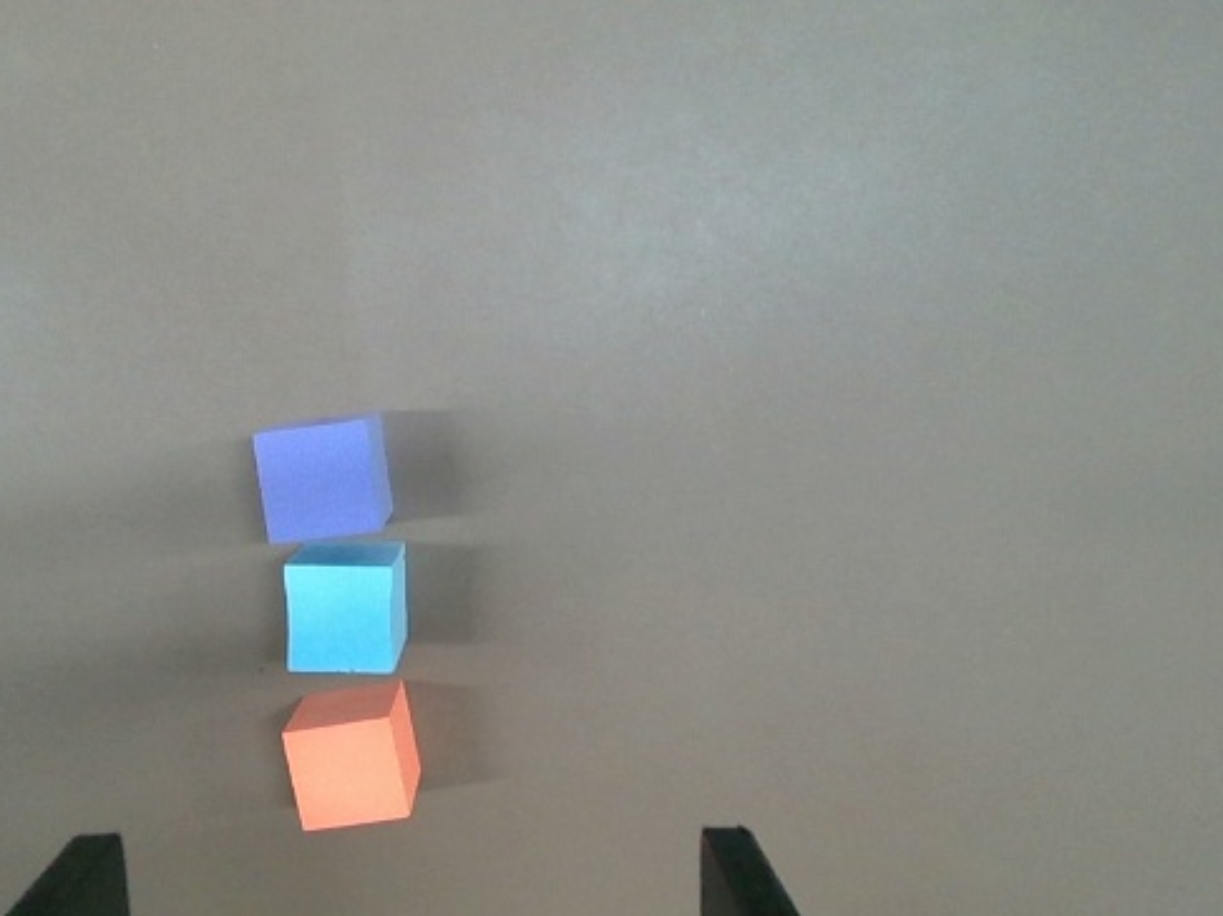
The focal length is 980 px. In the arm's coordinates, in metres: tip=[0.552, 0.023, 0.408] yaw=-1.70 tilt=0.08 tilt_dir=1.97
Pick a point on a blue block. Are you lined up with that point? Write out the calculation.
Blue block: at (340, 587)
Going straight down, the gripper lands at: (503, 485)
Error right in the picture ≈ -0.084 m
Error up in the picture ≈ -0.045 m
Picture right, in the arm's axes = (cos(yaw), sin(yaw)) = (cos(-1.70), sin(-1.70)) = (-0.129, -0.992)
Picture up, in the arm's axes = (-sin(yaw), cos(yaw)) = (0.992, -0.129)
Move = error right × picture right + error up × picture up = -0.084 × (-0.129, -0.992) + (-0.045) × (0.992, -0.129) = (-0.034, 0.089) m
Goal = tip + move = (0.552, 0.023) + (-0.034, 0.089) = (0.518, 0.112) m
Length of the move = √((-0.034)² + 0.089²) = 0.095 m
Lined up (within 0.02 m)? 0.095 ≥ 0.02, so no
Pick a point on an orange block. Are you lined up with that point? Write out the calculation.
Orange block: at (348, 738)
Going straight down, the gripper lands at: (503, 485)
Error right in the picture ≈ -0.084 m
Error up in the picture ≈ -0.135 m
Picture right, in the arm's axes = (cos(yaw), sin(yaw)) = (cos(-1.70), sin(-1.70)) = (-0.129, -0.992)
Picture up, in the arm's axes = (-sin(yaw), cos(yaw)) = (0.992, -0.129)
Move = error right × picture right + error up × picture up = -0.084 × (-0.129, -0.992) + (-0.135) × (0.992, -0.129) = (-0.123, 0.101) m
Goal = tip + move = (0.552, 0.023) + (-0.123, 0.101) = (0.429, 0.124) m
Length of the move = √((-0.123)² + 0.101²) = 0.159 m
Lined up (within 0.02 m)? 0.159 ≥ 0.02, so no
